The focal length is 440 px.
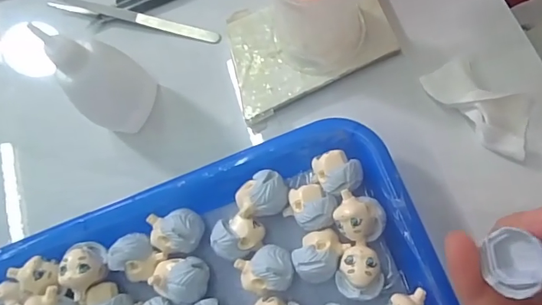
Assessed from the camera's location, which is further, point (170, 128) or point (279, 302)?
point (170, 128)

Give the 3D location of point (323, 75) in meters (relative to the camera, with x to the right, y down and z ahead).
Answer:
(0.033, -0.048, 0.273)

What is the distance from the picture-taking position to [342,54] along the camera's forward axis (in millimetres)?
270

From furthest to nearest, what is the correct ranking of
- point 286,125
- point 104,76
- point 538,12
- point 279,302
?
point 538,12 > point 286,125 > point 104,76 > point 279,302

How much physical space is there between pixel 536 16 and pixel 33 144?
44.2 cm

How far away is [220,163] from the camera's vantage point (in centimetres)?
25.1

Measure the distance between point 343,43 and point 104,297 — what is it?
19.7 cm

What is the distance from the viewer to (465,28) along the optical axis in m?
0.272

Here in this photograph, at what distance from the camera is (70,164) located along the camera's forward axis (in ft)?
0.982

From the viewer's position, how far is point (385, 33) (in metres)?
0.273

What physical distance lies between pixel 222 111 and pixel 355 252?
12.9cm

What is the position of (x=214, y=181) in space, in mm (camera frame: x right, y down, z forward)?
(-31, 16, 252)

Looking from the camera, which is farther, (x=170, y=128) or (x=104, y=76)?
(x=170, y=128)

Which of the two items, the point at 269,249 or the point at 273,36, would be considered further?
the point at 273,36

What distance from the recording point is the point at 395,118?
268 mm

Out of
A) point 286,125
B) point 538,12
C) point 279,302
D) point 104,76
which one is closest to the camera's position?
point 279,302

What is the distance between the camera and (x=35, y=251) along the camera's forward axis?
25.7cm

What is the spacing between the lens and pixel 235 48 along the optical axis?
0.949 ft

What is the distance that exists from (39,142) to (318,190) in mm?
189

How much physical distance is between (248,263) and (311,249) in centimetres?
3.5

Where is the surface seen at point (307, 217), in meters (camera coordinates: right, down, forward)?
(0.019, 0.034, 0.230)

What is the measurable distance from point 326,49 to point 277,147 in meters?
0.072

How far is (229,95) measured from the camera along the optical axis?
29.6 cm
